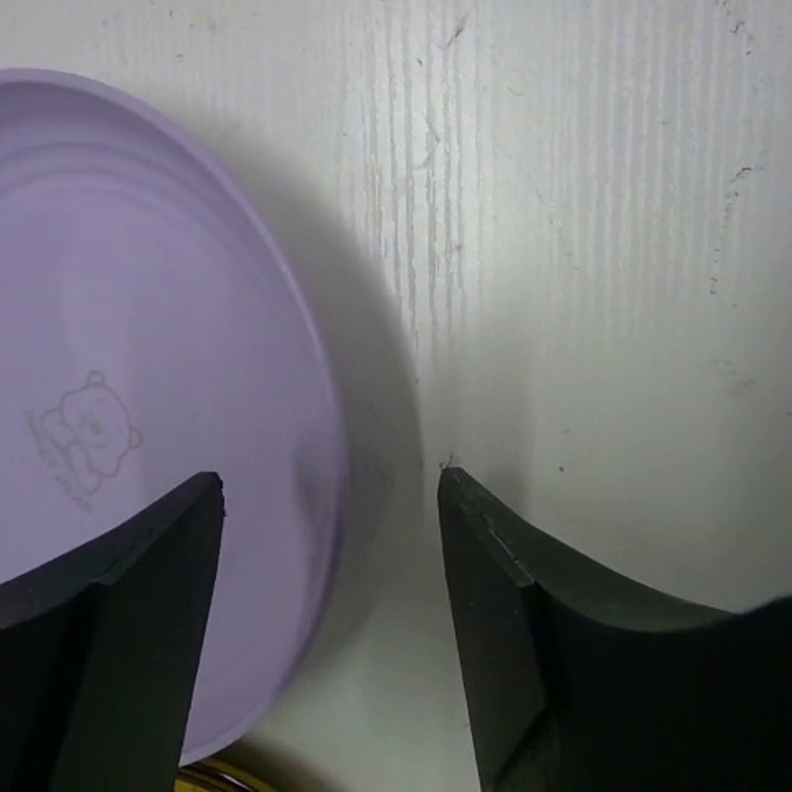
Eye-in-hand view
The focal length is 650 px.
Question: Relative to the TCP, is the plain lavender plate near 70,325 off to the right? Return a boolean.
Answer: false

Question: How much more must the gripper move forward for its fingers to be level with the plain lavender plate near 70,325? No need to be exact. Tell me briefly.
Answer: 7 cm or so.

